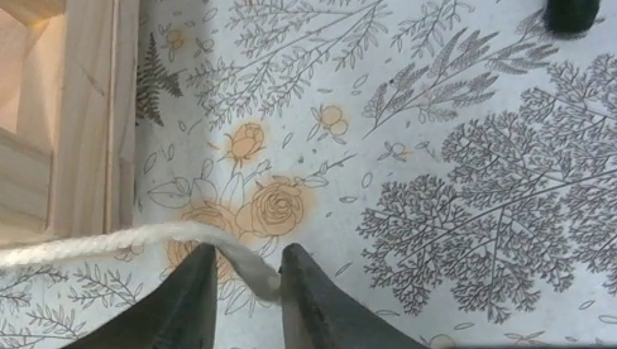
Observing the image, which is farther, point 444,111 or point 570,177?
point 444,111

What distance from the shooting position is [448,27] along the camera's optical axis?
26.7 centimetres

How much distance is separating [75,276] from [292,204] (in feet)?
0.412

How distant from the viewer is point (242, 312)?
25.2cm

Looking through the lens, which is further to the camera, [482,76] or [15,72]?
[482,76]

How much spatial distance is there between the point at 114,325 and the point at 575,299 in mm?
190

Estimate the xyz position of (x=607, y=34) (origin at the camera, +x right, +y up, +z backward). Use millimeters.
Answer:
(126, 59, -247)

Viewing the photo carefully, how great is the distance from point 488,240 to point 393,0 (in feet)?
0.414

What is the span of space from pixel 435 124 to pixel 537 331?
0.096 meters

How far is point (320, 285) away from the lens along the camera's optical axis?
4.35 inches

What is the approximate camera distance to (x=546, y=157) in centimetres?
23.8

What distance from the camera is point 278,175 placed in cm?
26.7

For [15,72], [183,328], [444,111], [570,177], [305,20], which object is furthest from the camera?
[305,20]

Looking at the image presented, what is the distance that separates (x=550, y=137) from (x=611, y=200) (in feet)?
0.112

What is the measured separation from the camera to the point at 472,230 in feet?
0.777

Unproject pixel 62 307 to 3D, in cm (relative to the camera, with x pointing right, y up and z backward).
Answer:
(-13.1, -7.1, -27.7)

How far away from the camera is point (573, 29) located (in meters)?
0.241

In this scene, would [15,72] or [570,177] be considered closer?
[15,72]

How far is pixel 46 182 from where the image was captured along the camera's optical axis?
148mm

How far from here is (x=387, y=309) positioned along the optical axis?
0.236 metres

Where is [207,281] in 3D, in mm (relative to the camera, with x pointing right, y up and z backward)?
(-24, -25, -127)

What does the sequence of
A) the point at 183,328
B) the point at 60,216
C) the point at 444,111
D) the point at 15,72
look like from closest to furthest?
the point at 183,328
the point at 60,216
the point at 15,72
the point at 444,111

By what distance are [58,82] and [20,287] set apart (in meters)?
0.179
